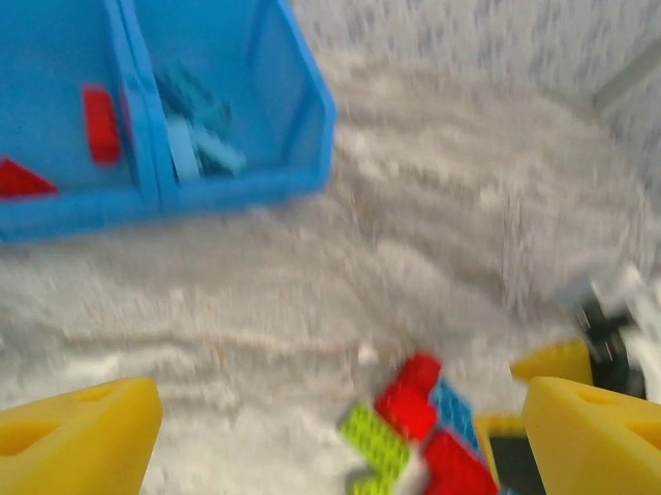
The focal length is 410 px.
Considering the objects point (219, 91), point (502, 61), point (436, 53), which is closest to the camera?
point (219, 91)

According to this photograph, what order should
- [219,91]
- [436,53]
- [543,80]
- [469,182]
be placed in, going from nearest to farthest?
[219,91] → [469,182] → [436,53] → [543,80]

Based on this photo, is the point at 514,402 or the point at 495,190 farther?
the point at 495,190

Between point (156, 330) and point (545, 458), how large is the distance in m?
0.310

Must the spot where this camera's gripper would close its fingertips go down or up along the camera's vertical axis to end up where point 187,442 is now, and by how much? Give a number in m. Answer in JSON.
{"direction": "down", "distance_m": 0.111}

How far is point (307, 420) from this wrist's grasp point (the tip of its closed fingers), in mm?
269

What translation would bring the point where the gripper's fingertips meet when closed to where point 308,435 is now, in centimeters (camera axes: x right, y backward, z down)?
(-2.4, -24.0, 12.0)

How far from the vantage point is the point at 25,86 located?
0.378 meters

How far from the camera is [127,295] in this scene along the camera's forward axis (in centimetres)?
33.3

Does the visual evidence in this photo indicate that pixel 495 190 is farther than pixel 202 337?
Yes

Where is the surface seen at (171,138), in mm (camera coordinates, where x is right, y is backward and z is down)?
(-141, -347, -94)

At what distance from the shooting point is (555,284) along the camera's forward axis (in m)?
0.511

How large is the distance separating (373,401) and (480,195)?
314 millimetres

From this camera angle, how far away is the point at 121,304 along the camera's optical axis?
0.328 meters

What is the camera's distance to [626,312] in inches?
7.69

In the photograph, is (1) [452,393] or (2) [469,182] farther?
(2) [469,182]

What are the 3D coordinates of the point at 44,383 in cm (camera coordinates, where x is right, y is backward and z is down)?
(-20.9, -28.8, 9.7)

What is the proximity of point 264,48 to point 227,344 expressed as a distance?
0.313 metres

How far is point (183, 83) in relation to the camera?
386 mm

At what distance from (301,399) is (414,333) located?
5.30 inches

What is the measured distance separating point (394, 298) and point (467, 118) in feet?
1.107

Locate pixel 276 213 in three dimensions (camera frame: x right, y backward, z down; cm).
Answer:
(-6.1, -41.6, -3.5)

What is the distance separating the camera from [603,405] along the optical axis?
7.4cm

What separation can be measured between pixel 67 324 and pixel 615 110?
3.106ft

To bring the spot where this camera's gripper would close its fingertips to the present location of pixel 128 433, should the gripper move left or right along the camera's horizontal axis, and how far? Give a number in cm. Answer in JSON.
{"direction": "left", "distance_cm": 4.3}

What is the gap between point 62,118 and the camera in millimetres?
376

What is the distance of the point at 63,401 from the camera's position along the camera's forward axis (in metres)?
0.076
